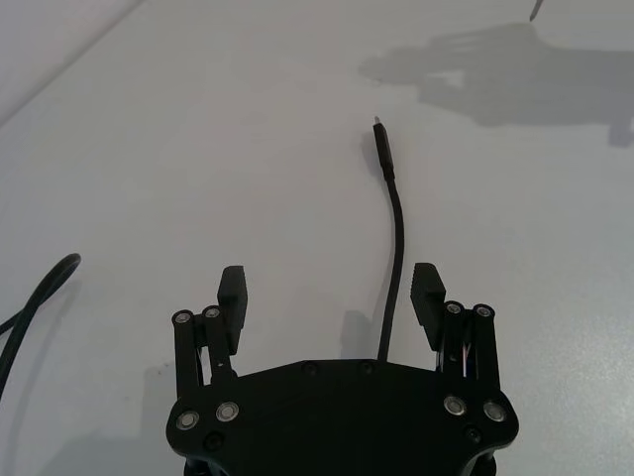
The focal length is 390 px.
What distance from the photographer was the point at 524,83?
0.33m

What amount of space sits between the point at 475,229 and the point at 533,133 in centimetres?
10.7

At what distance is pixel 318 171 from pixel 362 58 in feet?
0.47

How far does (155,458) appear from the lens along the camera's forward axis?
19.0 centimetres

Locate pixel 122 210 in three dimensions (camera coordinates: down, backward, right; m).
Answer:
(-0.020, -0.267, -0.133)

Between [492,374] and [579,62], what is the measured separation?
329 millimetres

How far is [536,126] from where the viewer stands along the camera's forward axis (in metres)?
0.30

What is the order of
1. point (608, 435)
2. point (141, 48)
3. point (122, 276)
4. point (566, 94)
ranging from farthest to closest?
1. point (141, 48)
2. point (566, 94)
3. point (122, 276)
4. point (608, 435)

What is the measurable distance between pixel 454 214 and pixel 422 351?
0.312 ft

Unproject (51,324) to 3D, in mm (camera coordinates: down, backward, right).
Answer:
(50, -228, -156)

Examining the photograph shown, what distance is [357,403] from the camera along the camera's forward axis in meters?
0.11

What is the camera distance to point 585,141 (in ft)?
0.95

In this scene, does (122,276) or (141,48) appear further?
(141,48)

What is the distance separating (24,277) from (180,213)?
10.6 cm

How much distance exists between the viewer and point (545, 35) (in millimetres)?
355

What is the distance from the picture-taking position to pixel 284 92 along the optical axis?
328 millimetres

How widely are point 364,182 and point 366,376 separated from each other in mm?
182

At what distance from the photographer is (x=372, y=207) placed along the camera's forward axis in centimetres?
26.6

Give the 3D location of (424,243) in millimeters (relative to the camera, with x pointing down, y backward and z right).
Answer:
(2, -249, 69)

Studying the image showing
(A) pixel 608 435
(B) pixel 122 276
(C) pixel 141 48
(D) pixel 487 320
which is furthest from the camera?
(C) pixel 141 48

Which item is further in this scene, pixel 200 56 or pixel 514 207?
pixel 200 56

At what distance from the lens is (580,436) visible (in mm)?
195

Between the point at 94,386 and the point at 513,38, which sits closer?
the point at 94,386
